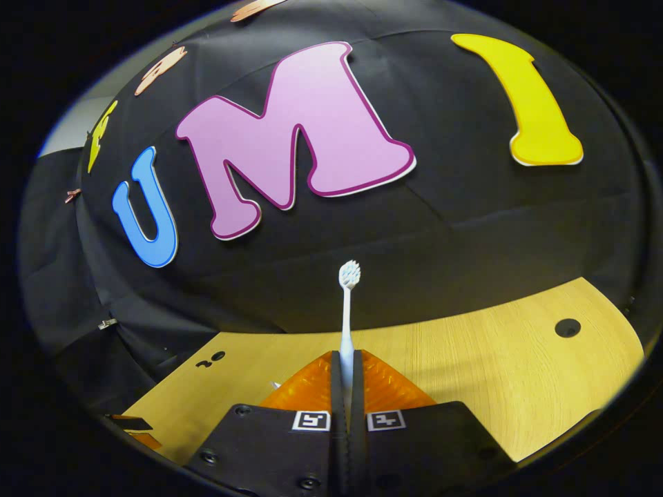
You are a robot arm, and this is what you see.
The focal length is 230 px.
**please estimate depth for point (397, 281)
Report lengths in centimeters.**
35.5 cm

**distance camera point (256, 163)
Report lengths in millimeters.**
295 mm

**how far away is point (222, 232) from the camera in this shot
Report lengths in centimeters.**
36.2 cm

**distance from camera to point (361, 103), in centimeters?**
23.4 cm

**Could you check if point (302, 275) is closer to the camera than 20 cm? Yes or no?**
No

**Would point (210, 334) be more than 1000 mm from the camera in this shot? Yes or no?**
No

